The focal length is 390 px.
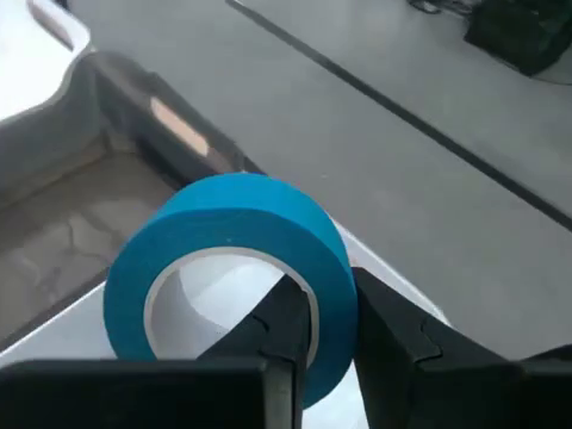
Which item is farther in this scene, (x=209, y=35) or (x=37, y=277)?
(x=209, y=35)

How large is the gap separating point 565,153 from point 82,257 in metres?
2.069

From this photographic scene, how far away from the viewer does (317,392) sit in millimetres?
94

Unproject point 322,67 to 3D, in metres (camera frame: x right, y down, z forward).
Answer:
(0.176, -0.707, 1.859)

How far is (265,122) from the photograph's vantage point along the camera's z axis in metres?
1.574

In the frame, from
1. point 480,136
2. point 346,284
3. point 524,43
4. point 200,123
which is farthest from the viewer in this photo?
point 524,43

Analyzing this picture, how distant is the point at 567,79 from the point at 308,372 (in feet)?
8.599

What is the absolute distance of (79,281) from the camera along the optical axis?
24.6 cm

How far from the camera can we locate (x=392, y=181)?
148.0 cm

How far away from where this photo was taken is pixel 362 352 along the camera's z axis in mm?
86

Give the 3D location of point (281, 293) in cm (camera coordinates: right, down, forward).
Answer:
(-0.1, 1.8, 8.6)

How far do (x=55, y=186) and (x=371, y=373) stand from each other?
0.278 meters

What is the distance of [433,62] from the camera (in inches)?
79.76

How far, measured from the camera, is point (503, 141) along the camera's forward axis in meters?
1.725

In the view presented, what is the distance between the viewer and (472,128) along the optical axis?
1745 millimetres

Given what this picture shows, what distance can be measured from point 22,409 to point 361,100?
6.014 ft

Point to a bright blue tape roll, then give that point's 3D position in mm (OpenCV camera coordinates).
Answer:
(227,274), at (-40, 41, 262)
